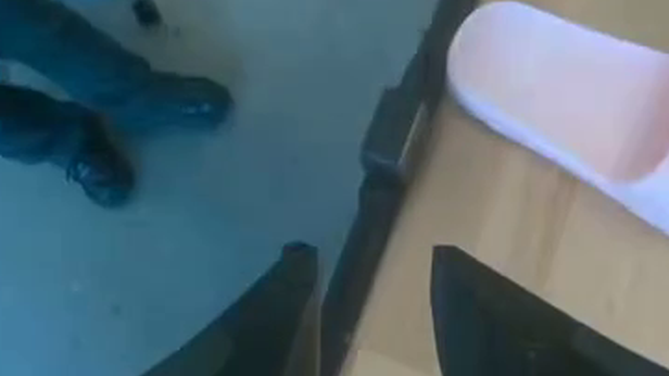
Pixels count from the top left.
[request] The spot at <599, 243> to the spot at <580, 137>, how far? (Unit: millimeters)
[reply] 66 millimeters
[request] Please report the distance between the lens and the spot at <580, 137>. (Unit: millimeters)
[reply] 377 millimeters
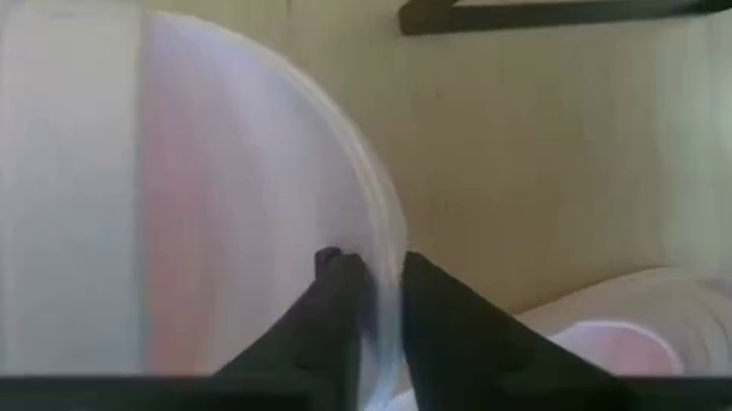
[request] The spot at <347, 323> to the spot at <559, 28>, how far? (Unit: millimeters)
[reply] 230 millimeters
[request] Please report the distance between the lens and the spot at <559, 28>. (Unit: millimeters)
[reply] 250 millimeters
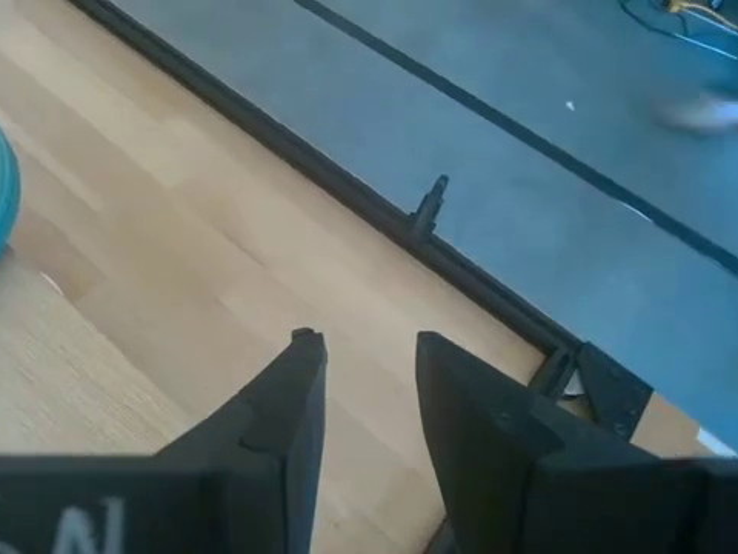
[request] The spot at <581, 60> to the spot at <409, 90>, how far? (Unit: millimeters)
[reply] 836 millimeters
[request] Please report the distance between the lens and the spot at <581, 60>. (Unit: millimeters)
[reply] 2189 millimeters
